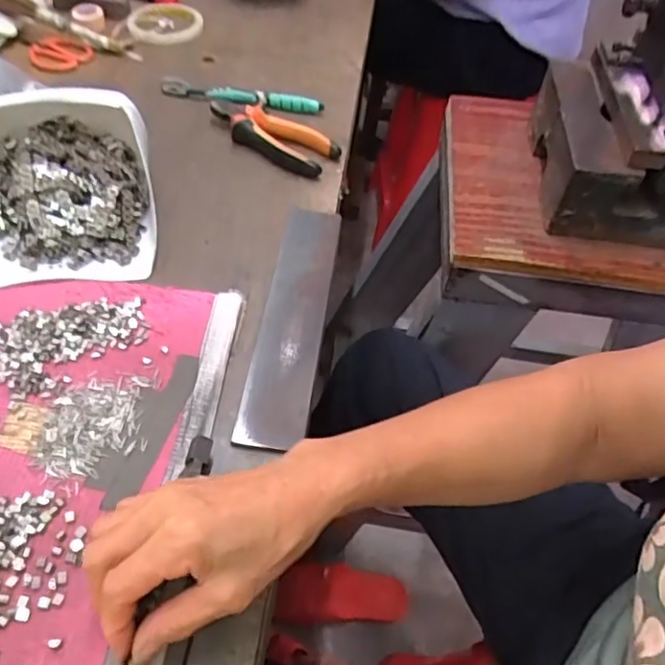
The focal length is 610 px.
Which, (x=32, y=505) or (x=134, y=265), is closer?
(x=32, y=505)

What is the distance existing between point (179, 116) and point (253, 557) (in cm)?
51.7

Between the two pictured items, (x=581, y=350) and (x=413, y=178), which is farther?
(x=413, y=178)

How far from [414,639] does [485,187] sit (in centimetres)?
76.0

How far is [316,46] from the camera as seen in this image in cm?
76.1

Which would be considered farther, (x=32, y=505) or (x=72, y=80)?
(x=72, y=80)

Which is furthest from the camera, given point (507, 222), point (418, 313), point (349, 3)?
point (418, 313)

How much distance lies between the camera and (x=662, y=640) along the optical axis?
11.83 inches

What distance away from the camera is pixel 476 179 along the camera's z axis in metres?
0.68

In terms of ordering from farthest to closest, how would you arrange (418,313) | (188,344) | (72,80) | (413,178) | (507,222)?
(413,178) > (418,313) > (72,80) > (507,222) > (188,344)

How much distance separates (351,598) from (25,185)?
786 mm

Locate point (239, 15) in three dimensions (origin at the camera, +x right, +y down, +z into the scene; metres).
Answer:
(-0.127, -0.430, 0.814)

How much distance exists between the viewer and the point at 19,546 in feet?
1.14

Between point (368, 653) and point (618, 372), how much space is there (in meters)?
0.79

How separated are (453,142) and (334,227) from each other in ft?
0.90

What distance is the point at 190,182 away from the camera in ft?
1.94

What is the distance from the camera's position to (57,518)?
36.0 cm

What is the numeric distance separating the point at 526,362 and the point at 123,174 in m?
0.89

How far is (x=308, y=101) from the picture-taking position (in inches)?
26.47

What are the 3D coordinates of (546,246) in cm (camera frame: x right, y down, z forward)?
(21.1, -8.6, 61.9)

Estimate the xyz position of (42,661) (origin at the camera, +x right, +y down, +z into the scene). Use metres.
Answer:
(-0.155, 0.176, 0.315)

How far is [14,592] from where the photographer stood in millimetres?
331

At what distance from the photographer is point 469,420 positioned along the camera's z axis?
37.3 centimetres
